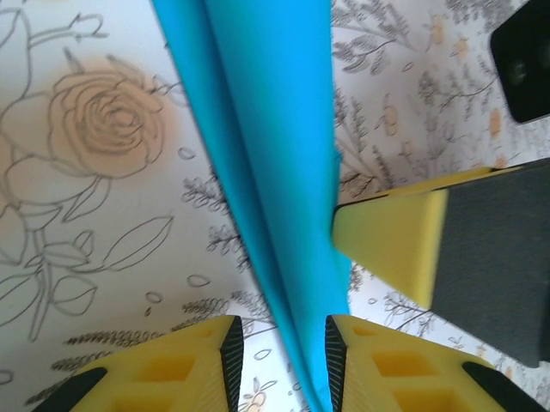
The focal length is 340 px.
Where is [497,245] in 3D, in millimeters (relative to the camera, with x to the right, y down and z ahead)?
(61, 11, 93)

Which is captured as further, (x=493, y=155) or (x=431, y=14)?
(x=493, y=155)

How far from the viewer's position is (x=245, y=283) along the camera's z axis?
0.108 meters

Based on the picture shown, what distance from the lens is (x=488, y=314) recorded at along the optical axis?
94 mm

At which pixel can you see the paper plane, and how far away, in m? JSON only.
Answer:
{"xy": [266, 172], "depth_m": 0.103}

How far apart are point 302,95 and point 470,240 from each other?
0.064m

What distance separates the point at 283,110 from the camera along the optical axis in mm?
99

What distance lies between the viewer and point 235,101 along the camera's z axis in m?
0.098

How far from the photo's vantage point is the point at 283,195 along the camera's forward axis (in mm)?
106

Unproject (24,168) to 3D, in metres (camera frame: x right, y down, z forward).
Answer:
(-0.055, -0.008, 0.072)

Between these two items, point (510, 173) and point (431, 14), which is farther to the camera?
point (431, 14)

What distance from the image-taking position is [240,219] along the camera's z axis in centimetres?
10.5

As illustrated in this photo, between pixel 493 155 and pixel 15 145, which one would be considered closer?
pixel 15 145

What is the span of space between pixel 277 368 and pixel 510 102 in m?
0.143

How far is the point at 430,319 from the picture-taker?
0.604ft

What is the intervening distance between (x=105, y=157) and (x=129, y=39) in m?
0.031

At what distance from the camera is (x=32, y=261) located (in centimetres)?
7.3
